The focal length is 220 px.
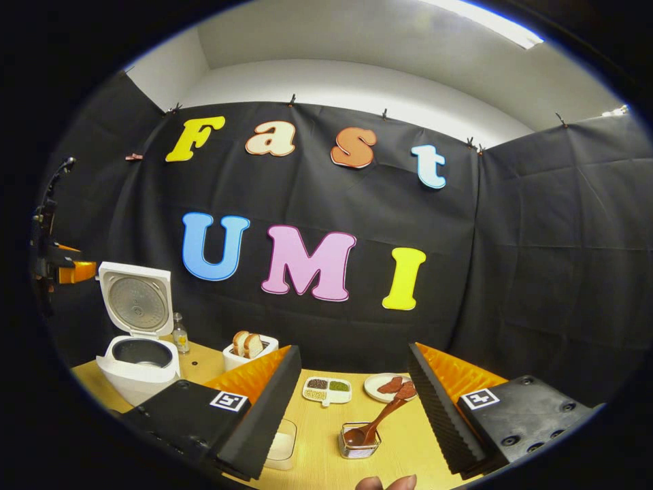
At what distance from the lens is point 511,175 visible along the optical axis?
29.60 inches

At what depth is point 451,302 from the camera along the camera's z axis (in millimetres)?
899

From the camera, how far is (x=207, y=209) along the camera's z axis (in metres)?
0.86

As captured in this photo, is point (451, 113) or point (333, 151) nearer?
point (333, 151)

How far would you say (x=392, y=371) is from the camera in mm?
842

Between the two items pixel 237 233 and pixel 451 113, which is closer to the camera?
pixel 237 233

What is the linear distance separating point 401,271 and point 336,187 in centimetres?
50.4

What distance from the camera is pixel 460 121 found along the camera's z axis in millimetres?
1081

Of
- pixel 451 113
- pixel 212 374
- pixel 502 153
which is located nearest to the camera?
pixel 212 374

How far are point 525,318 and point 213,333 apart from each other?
4.455 feet

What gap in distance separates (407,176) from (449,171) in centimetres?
27.8

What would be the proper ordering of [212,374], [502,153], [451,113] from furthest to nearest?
[451,113] > [502,153] > [212,374]

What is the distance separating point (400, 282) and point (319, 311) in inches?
14.86

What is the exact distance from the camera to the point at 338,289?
2.861ft

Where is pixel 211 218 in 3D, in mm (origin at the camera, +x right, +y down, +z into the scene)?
(-512, -135, 865)

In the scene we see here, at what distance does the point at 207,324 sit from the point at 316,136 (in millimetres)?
1127

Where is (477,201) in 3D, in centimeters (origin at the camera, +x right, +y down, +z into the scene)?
(81.9, -27.8, 96.2)

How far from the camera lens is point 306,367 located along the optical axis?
83.0 centimetres

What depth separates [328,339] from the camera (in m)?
0.85

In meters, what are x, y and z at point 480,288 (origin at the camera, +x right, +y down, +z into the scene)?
(0.742, 0.239, 0.846)

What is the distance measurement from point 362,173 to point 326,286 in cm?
58.8

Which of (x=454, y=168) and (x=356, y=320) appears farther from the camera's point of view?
(x=454, y=168)

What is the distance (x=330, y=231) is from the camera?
893 mm
